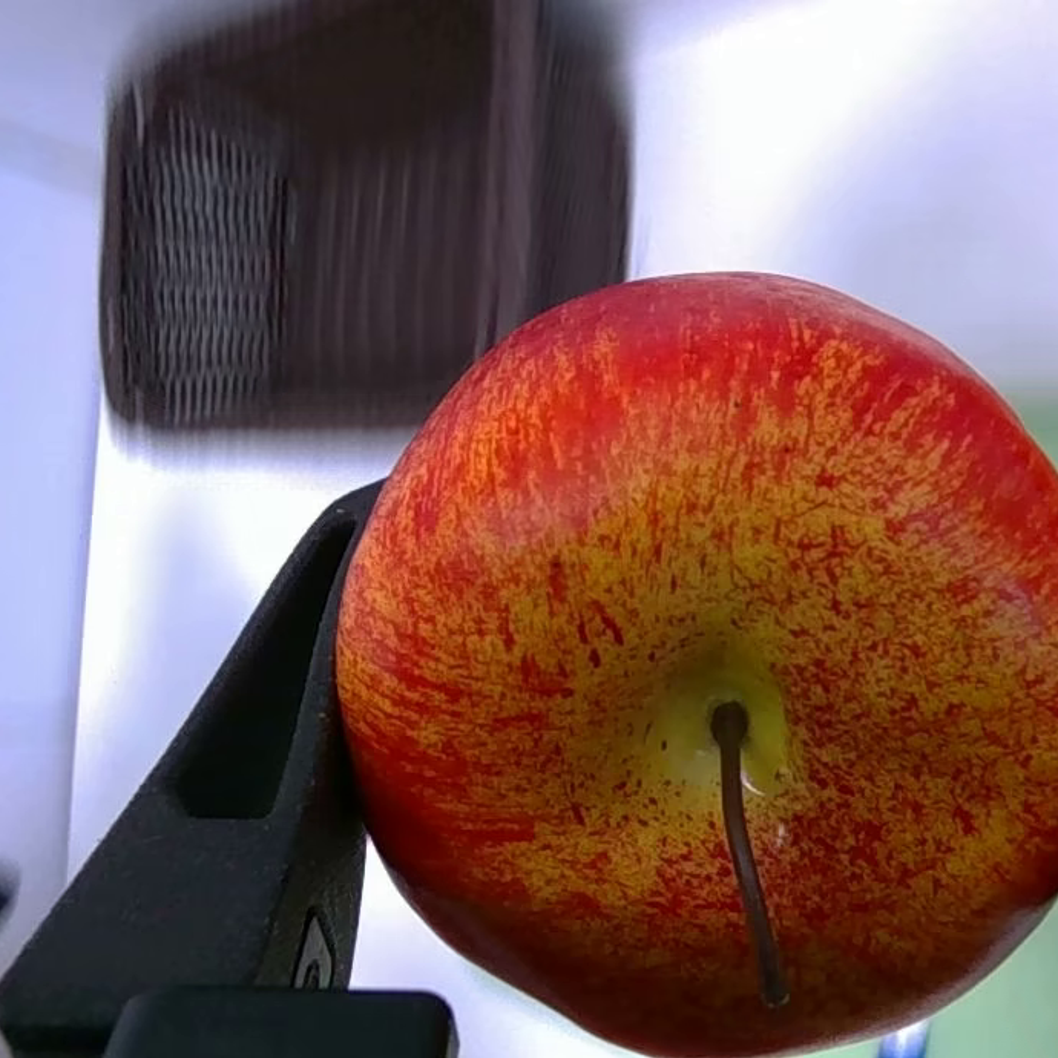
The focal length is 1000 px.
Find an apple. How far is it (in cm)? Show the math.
Position in the image: (733, 641)
Edges: (536, 997), (932, 338)
Span in pixels = sqrt((932 - 536)^2 + (997 - 338)^2) = 769 px
Real span: about 7.0 cm
Depth = focal length * real span / span in pixels = 1000 * 7.0 / 769 = 9.1 cm
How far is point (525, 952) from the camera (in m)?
0.09
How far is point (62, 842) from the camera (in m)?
0.75
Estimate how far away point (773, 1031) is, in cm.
9.2
